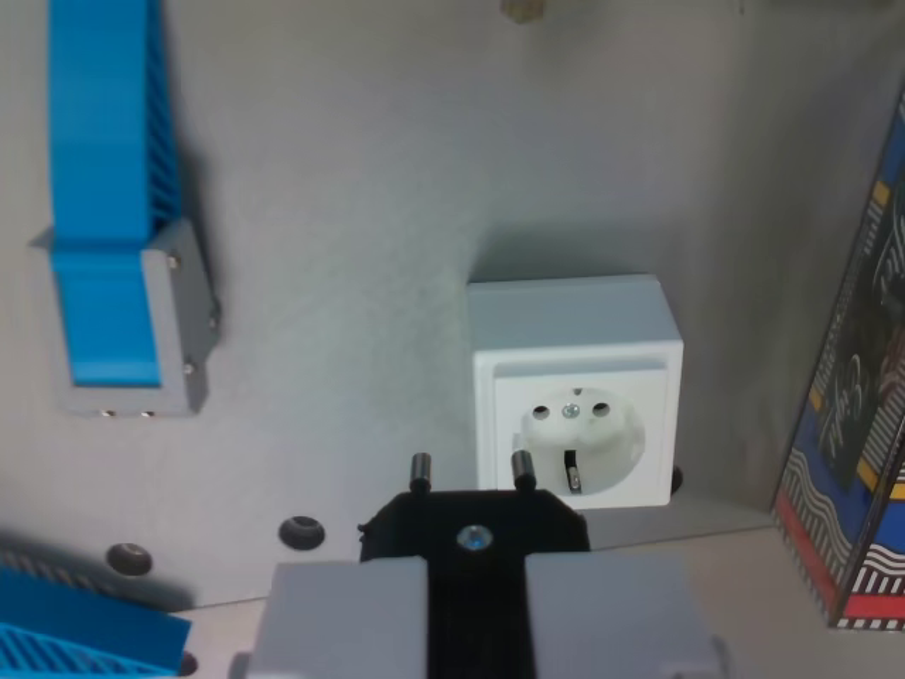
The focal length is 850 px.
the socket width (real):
5.9 centimetres
